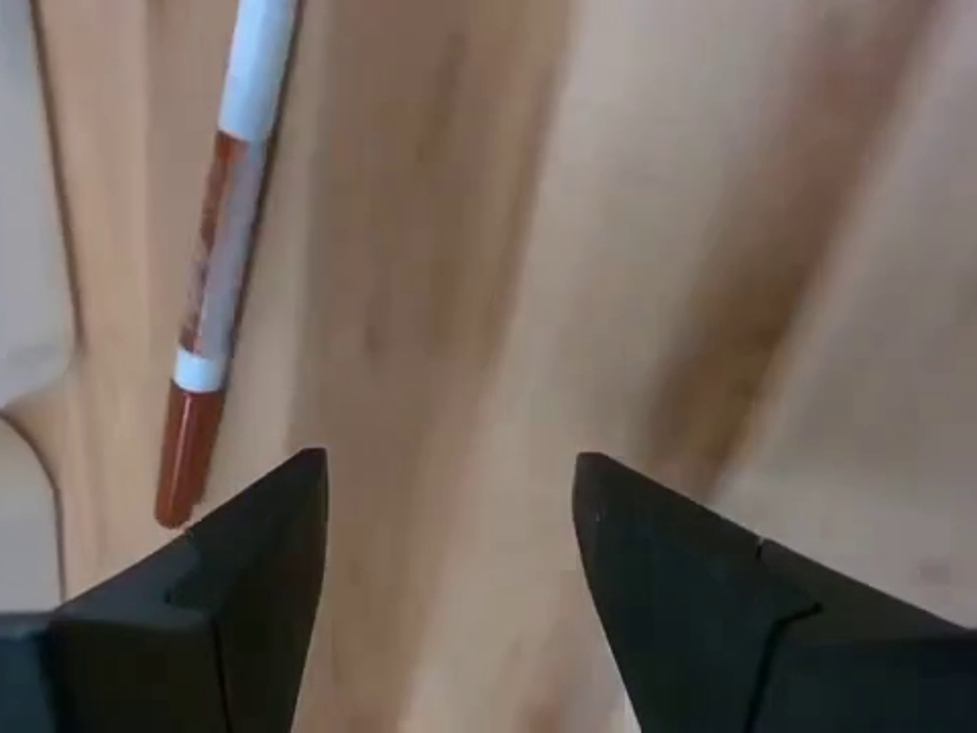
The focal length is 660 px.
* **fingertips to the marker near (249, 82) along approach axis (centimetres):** 3.9
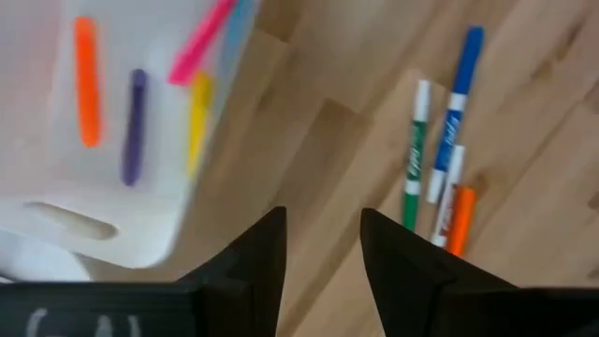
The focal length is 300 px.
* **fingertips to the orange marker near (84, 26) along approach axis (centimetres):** 13.2
